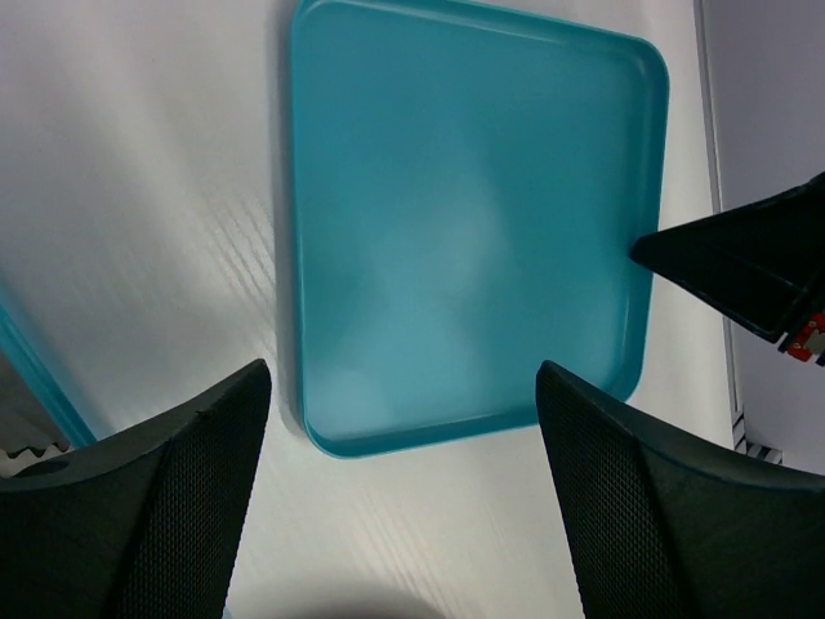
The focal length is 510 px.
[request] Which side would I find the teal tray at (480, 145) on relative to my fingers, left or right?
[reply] right
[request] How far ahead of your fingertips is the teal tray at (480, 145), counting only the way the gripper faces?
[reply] 13.0 centimeters
